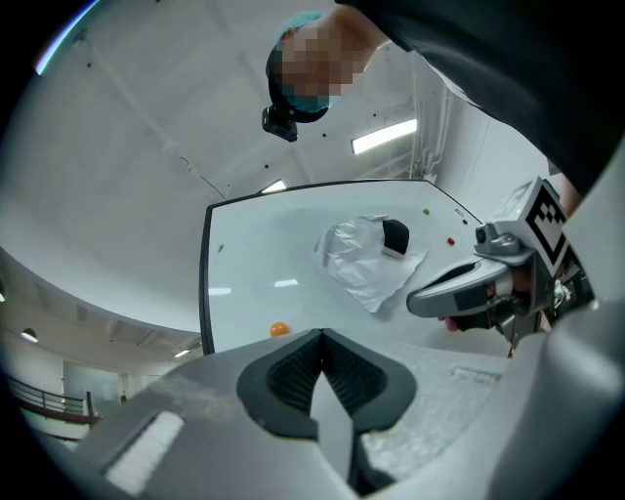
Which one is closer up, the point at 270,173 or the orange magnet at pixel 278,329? the orange magnet at pixel 278,329
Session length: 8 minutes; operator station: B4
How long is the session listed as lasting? The session is listed as lasting 8 minutes.
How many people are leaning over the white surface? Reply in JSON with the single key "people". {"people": 1}
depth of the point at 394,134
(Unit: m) approximately 1.67 m
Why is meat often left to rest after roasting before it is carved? Resting helps the meat hold on to its juices when it is cut.
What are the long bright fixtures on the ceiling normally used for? They are normally used to light up the room.
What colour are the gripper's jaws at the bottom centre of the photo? The jaws are black.
